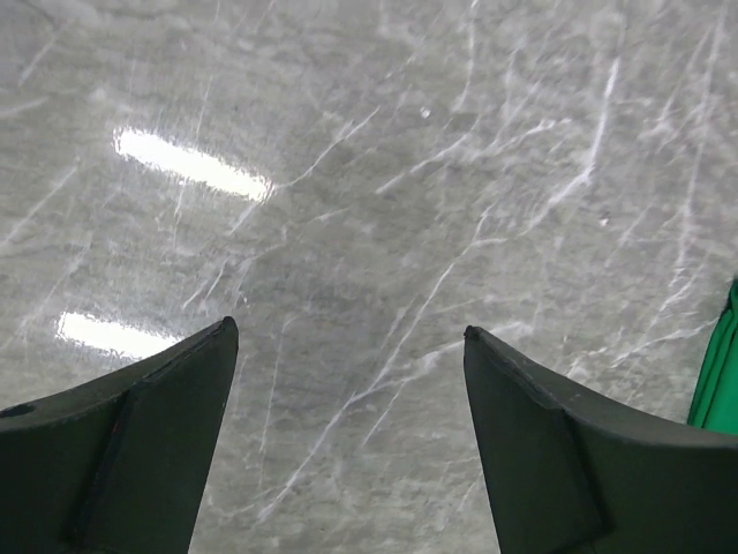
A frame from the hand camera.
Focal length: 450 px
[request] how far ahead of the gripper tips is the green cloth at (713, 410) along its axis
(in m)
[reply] 0.099
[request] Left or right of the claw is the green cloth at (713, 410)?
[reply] right
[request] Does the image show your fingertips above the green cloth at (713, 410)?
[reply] yes
